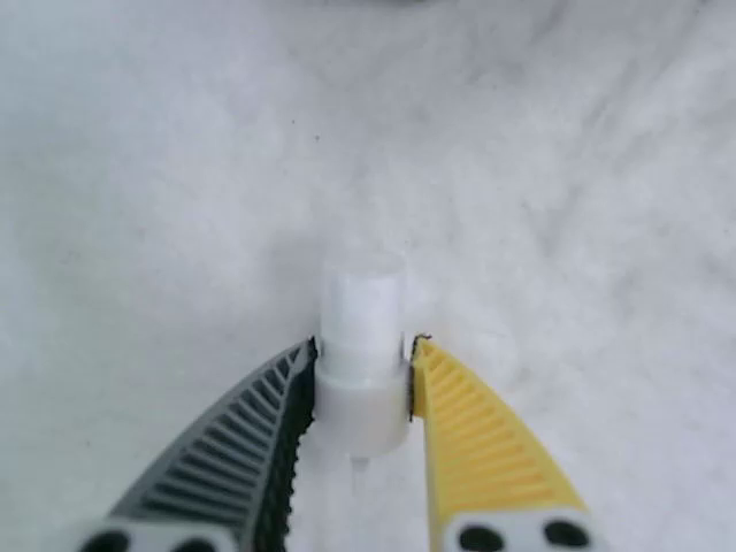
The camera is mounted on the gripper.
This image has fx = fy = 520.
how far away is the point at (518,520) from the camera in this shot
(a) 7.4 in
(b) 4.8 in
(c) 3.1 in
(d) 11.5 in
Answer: (c)
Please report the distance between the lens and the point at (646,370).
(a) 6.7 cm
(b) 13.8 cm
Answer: (b)
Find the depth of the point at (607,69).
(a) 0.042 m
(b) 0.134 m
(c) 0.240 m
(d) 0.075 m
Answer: (b)
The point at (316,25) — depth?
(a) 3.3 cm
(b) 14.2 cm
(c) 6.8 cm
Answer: (b)
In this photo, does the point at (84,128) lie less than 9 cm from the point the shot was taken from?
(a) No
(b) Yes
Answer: (a)
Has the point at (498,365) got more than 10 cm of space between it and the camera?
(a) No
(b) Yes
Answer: (b)
